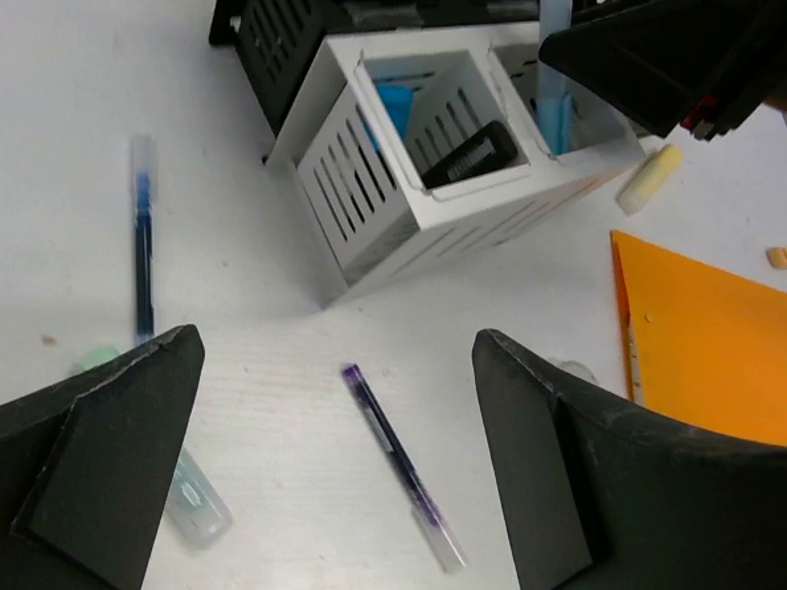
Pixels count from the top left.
Query: Trimming the picture strip by strip from its top, does the pale green highlighter at (192, 494) survive longer than the blue pen at (143, 236)?
Result: yes
Query: If I add a logo on one half, which half makes it overlap the pale green highlighter at (192, 494), right or left?
Result: left
Query: If I want to set a napkin beside the purple pen at (397, 461) on the side away from the blue pen at (143, 236), which side of the purple pen at (397, 461) is that in the image, left or right?
Result: right
Query: If the pale green highlighter at (192, 494) slid straight away from the gripper, which way would it move across this image, right or left?
Result: left
Query: Turn the image a quarter turn counterclockwise. Which of the blue pen at (143, 236) or the pale green highlighter at (192, 494) would then be further left?
Result: the blue pen
Query: Which vertical rule-of-thirds line is the blue pen at (143, 236) nearer to: left or right?
Result: left
